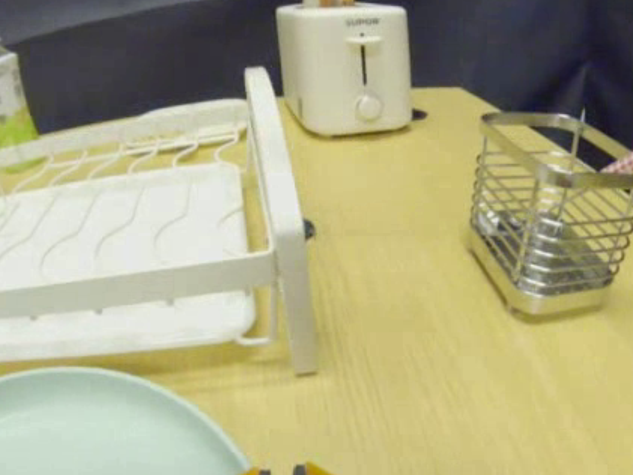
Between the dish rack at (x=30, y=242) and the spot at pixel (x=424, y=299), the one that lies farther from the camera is the dish rack at (x=30, y=242).
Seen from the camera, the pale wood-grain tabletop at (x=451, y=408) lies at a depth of 20 cm.
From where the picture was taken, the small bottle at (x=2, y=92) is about 48 cm away.
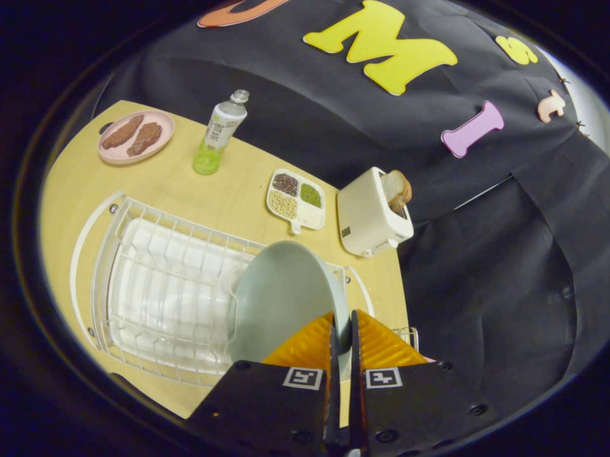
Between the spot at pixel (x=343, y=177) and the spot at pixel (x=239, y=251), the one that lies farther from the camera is the spot at pixel (x=343, y=177).
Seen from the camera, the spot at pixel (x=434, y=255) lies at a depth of 84 cm.
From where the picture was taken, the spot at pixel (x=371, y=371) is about 6 cm away.
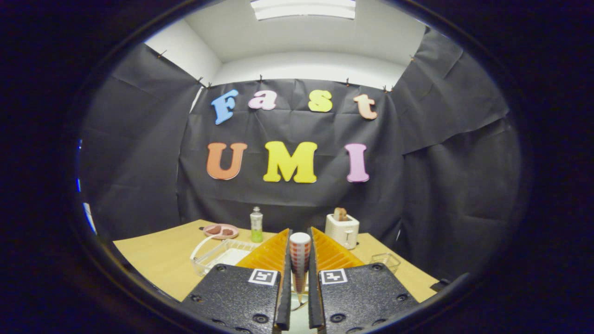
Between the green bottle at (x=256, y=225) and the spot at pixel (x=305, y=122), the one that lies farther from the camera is the spot at pixel (x=305, y=122).
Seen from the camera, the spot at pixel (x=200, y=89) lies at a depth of 100 cm.
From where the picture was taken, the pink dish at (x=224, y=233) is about 64 cm away.
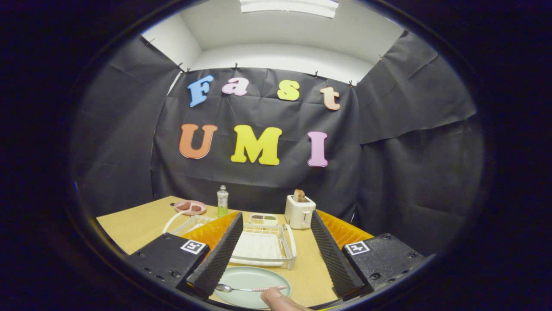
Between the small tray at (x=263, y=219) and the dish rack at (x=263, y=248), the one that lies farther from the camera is the small tray.
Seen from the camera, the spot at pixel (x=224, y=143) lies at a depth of 94 cm.
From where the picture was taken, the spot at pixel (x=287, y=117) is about 106 cm away.
